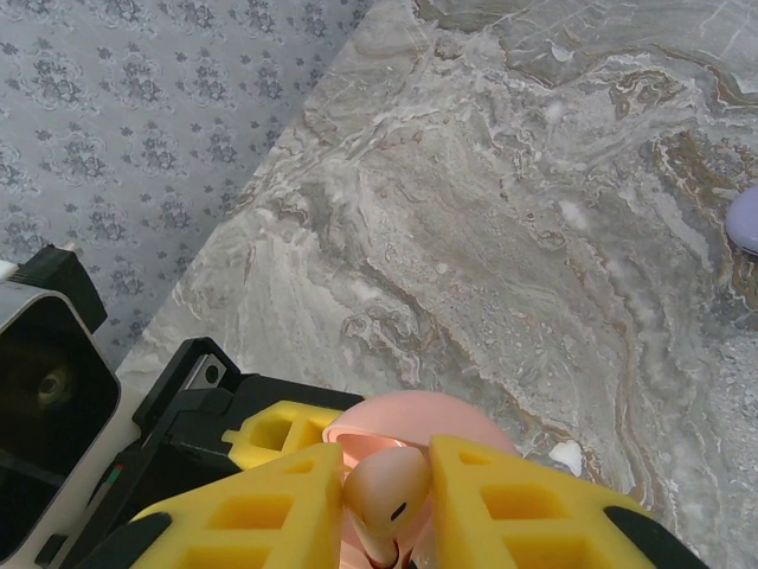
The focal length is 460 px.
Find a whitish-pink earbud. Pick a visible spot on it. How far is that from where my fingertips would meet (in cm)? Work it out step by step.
Where the fingertips would meet: pixel (386, 459), depth ≈ 9.4 cm
Whitish-pink earbud: pixel (387, 486), depth ≈ 8.4 cm
Ahead = object depth − fingertip depth = 8.4 − 9.4 = -1.0 cm
Right of the fingertips ≈ 0.0 cm
Down from the fingertips ≈ 0.1 cm
Total distance = √(ahead² + right² + down²) = √((-1.0)² + 0.0² + 0.1²) = 1.0 cm
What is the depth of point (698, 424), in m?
0.265
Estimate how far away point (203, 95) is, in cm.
61.6
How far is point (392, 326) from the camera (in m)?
0.410
